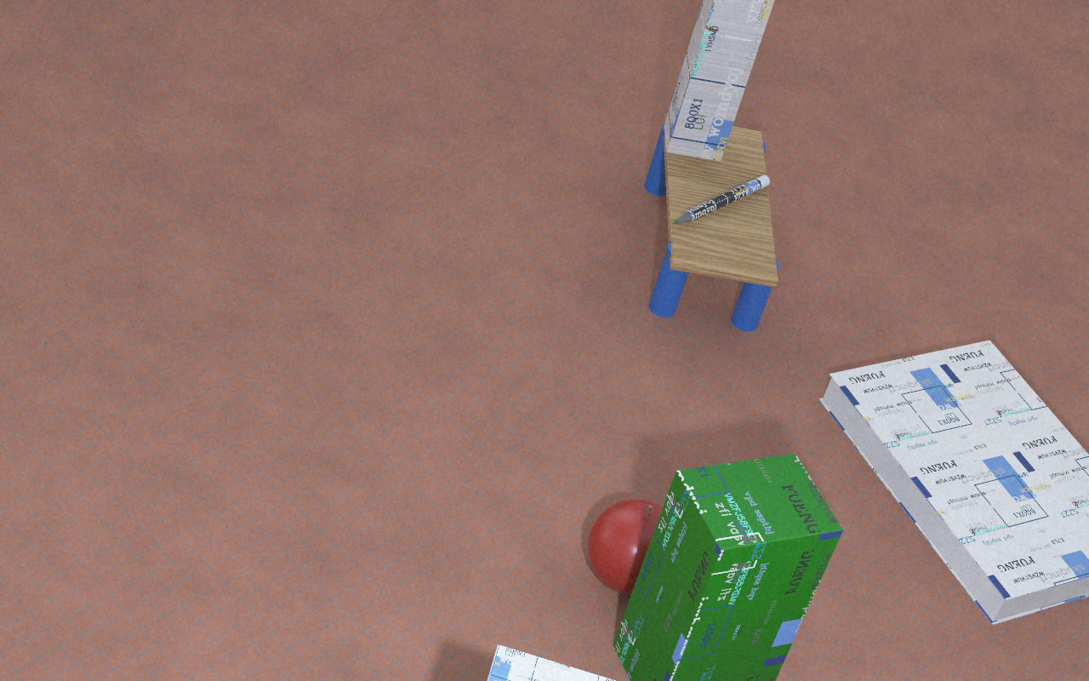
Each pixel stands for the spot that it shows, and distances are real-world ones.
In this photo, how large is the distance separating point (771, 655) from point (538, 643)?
148mm

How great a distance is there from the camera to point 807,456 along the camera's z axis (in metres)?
1.492

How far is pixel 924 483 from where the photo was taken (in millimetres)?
1457

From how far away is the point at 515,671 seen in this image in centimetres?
111.9

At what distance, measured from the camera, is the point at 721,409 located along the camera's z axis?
1.511 m

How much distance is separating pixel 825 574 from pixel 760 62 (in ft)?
2.053

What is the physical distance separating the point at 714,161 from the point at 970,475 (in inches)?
13.25

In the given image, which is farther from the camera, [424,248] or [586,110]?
[586,110]

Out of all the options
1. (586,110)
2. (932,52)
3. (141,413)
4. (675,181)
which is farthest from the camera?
(932,52)

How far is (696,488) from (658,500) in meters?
0.224

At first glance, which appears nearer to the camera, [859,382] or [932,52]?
[859,382]

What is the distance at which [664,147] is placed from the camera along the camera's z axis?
5.406ft

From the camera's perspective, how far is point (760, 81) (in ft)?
6.077

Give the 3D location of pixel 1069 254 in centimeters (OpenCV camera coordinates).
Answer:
(44.9, -7.4, 175.3)

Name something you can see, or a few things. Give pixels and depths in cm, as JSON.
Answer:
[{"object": "pen", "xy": [723, 199], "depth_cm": 158.6}]

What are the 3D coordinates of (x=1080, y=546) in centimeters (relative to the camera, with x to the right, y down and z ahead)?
(37.8, 14.5, 144.2)

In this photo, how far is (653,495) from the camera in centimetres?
142.9

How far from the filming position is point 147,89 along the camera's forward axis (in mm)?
1651
